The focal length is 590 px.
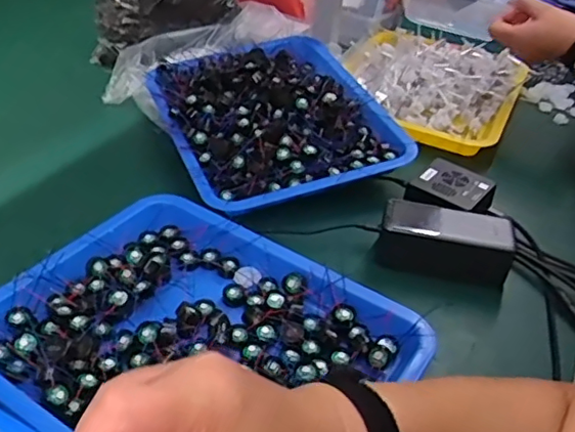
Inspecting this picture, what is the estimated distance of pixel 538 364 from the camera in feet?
1.693

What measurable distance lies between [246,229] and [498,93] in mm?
521

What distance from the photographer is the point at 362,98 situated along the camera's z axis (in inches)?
30.44

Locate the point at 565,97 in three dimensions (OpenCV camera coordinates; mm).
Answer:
(459, -195, 982)

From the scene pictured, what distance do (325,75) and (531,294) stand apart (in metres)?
0.416

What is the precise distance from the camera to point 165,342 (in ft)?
1.588

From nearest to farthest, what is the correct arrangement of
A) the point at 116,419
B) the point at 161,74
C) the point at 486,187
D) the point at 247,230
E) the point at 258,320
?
the point at 116,419 < the point at 258,320 < the point at 247,230 < the point at 486,187 < the point at 161,74

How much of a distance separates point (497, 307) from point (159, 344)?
13.02 inches

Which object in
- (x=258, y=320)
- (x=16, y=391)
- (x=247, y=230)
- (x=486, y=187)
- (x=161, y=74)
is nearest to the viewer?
(x=16, y=391)

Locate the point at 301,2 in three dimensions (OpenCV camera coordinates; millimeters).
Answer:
(26, -401, 1116)

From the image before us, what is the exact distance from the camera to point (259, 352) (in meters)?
0.493

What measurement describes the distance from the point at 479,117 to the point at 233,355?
0.577 metres

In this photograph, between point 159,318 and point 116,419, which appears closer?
point 116,419

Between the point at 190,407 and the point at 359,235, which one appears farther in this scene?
the point at 359,235

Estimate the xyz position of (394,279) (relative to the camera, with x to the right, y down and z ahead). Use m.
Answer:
(0.110, 0.066, 0.612)

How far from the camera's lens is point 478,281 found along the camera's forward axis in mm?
602

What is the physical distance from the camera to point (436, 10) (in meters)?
0.884

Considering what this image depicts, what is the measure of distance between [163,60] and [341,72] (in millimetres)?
252

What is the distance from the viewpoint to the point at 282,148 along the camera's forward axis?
68.9 cm

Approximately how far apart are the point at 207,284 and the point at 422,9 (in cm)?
57.2

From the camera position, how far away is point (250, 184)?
661mm

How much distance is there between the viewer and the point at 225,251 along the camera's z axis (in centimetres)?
58.8

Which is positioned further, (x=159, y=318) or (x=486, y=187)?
(x=486, y=187)
